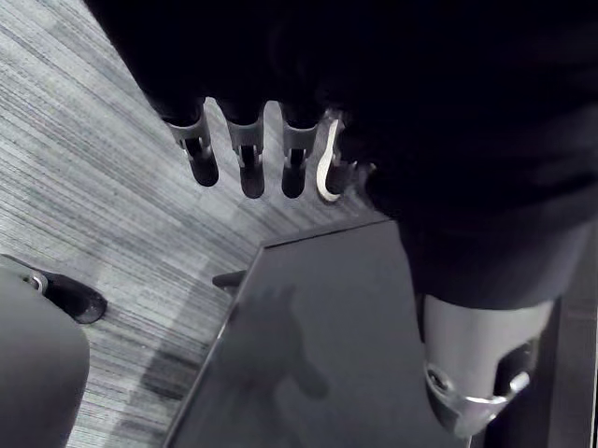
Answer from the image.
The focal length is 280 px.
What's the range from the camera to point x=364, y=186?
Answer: That's 65 mm.
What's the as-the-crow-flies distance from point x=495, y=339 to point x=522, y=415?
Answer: ~90 mm
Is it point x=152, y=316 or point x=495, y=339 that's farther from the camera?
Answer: It's point x=152, y=316.
